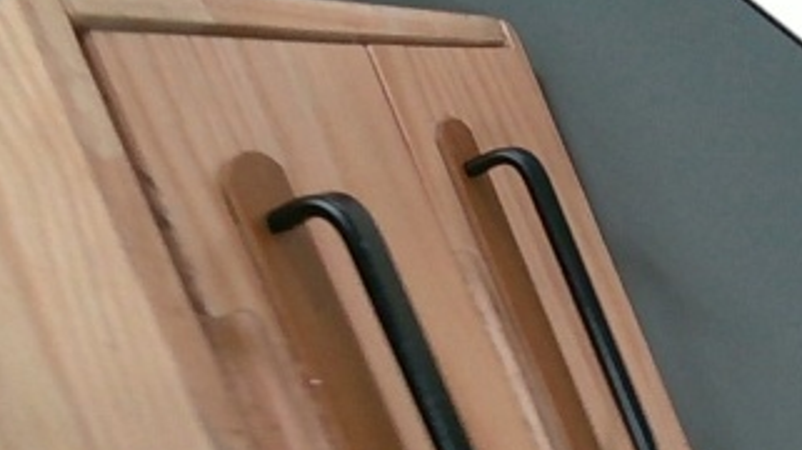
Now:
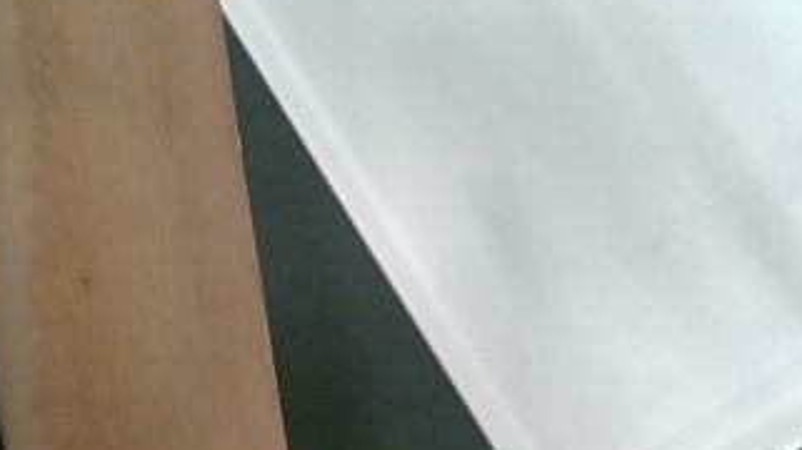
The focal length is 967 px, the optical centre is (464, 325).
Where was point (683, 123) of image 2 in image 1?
out of view
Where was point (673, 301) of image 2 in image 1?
out of view
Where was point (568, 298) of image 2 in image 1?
out of view
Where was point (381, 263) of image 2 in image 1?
out of view
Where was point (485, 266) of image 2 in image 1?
out of view
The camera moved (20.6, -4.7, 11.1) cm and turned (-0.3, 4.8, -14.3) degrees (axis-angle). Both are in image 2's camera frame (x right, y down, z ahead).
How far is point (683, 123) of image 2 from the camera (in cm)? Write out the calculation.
In image 1: out of view, so can't triangulate
Depth by eye ≈ 31.6 cm
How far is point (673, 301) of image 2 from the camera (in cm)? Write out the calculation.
In image 1: out of view, so can't triangulate
Depth by eye ≈ 32.5 cm
